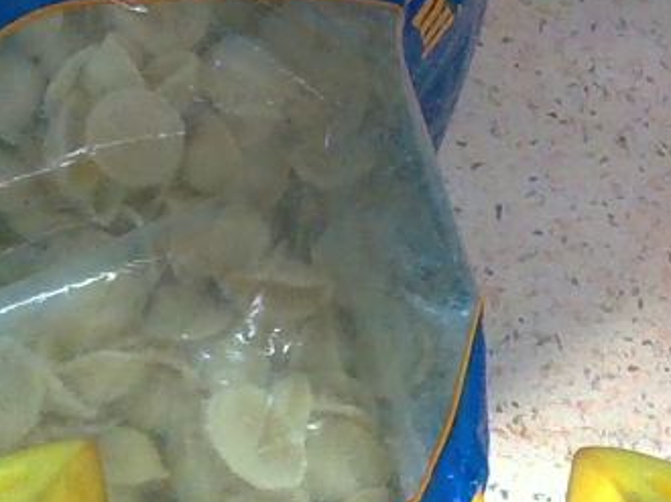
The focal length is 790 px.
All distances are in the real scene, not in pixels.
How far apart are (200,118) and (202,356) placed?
0.164 feet

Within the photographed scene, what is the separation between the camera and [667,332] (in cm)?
22.8

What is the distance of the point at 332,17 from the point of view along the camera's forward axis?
0.476 ft

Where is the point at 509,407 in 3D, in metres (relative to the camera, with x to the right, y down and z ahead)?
(0.046, 0.041, 0.215)

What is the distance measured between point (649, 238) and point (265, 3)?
143mm

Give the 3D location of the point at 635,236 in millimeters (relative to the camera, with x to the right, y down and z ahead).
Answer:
(88, -4, 232)

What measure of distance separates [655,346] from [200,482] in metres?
0.139

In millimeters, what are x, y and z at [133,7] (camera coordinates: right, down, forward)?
(-41, -50, 158)

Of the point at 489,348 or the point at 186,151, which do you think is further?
the point at 489,348

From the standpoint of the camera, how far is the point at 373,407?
161mm

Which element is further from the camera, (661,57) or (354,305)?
(661,57)

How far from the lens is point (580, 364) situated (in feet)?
0.725

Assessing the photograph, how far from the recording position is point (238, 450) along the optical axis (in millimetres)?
156

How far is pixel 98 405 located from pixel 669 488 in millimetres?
110

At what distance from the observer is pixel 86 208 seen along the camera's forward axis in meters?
0.167

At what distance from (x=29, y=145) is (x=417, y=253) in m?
0.083

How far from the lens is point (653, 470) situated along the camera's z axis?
8.4 centimetres

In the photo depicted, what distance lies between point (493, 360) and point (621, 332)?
40 millimetres

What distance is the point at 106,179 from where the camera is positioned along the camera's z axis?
0.166 meters

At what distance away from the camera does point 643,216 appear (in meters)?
0.234

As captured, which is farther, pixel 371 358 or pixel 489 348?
pixel 489 348
